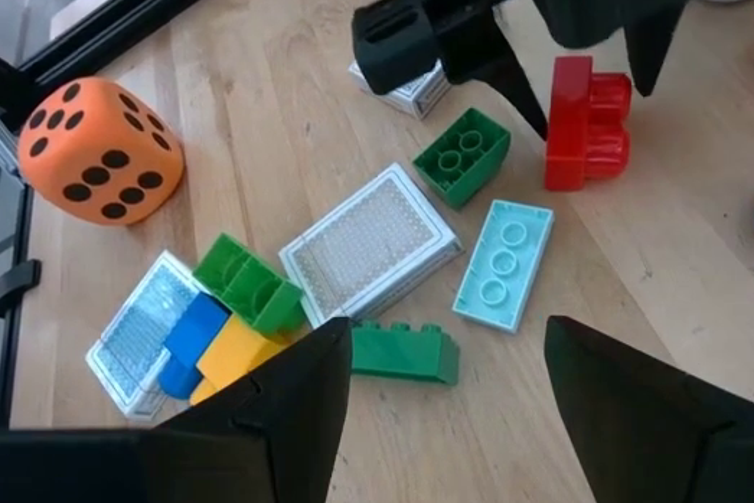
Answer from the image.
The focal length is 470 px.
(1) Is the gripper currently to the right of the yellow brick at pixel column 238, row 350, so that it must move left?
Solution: yes
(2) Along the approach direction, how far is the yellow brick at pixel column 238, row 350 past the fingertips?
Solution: 11.9 centimeters
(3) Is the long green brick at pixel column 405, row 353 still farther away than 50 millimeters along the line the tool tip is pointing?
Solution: yes
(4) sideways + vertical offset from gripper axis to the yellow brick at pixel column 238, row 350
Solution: left by 9.9 centimeters, then down by 8.0 centimeters
